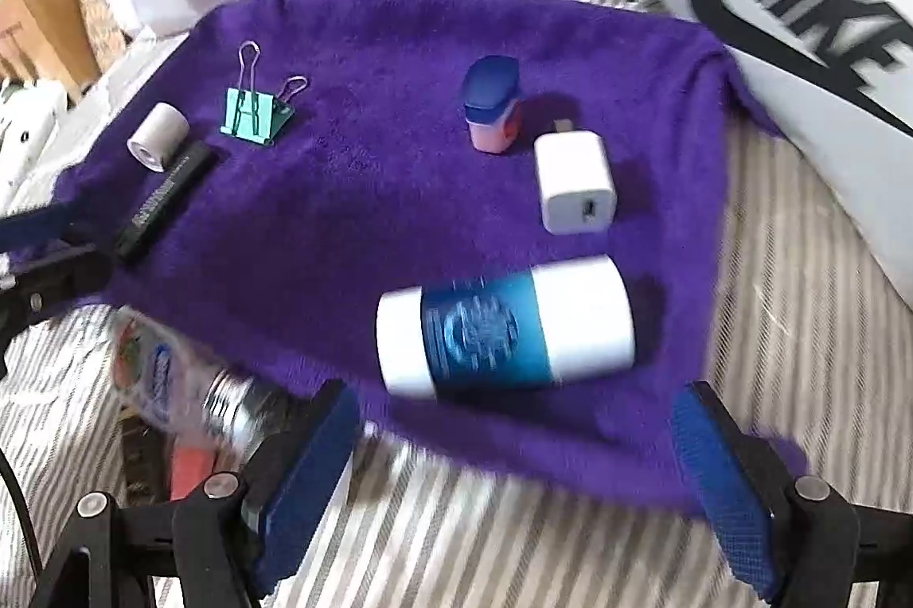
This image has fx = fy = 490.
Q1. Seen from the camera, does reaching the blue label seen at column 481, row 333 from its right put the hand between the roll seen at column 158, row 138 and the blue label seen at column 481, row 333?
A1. No.

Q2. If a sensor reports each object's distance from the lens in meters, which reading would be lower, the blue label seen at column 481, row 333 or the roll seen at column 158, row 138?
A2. The blue label.

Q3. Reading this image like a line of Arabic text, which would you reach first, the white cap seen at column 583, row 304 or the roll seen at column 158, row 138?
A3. The white cap.

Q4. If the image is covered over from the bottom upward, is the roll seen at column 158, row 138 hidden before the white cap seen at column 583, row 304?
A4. No.

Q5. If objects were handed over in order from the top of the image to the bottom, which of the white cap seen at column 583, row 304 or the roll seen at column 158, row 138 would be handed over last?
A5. The white cap.

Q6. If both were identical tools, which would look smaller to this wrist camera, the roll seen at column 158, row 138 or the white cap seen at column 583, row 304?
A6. The roll.

